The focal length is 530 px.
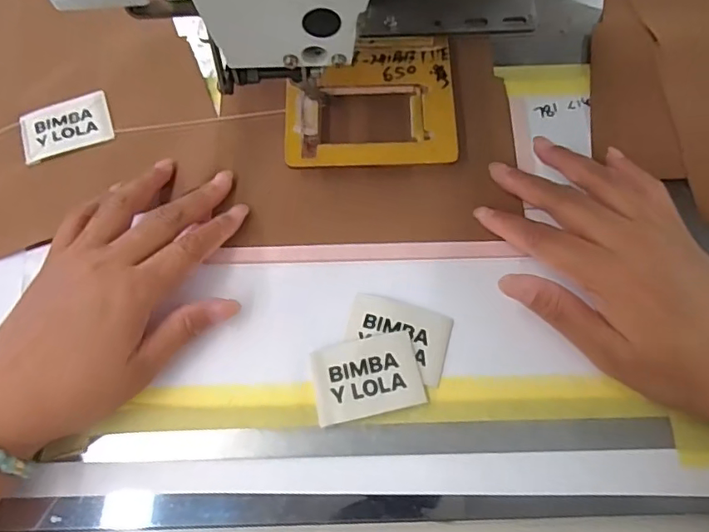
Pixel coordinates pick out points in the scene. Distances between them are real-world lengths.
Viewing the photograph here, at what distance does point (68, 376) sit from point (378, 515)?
0.17 meters

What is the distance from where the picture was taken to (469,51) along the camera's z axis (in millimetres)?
372

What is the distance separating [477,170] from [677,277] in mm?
127

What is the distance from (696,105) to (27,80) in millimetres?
444

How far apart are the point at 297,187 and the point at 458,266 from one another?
11.2 centimetres

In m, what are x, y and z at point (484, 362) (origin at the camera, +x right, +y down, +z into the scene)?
(0.072, 0.053, 0.297)

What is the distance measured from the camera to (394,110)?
0.35 m

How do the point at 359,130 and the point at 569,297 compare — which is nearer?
the point at 569,297

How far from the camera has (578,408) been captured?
0.28 m

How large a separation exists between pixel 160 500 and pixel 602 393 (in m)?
0.24

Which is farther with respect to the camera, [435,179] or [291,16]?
[435,179]

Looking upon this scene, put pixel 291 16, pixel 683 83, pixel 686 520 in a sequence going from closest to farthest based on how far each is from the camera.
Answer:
pixel 291 16, pixel 686 520, pixel 683 83

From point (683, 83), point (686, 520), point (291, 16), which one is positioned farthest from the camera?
point (683, 83)

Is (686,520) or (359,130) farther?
(359,130)

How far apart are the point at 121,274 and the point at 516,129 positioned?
10.16 inches

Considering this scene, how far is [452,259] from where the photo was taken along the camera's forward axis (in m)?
0.32

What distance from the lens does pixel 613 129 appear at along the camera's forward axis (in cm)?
34.5

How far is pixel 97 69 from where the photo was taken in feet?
1.23

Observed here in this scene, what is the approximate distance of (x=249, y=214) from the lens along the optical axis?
32.8cm

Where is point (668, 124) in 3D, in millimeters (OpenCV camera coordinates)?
(197, -89, 334)

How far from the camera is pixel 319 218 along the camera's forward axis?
1.094 ft

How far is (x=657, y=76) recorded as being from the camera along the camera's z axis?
34.2cm

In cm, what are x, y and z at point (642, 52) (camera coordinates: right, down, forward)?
(18.9, -14.0, 35.0)
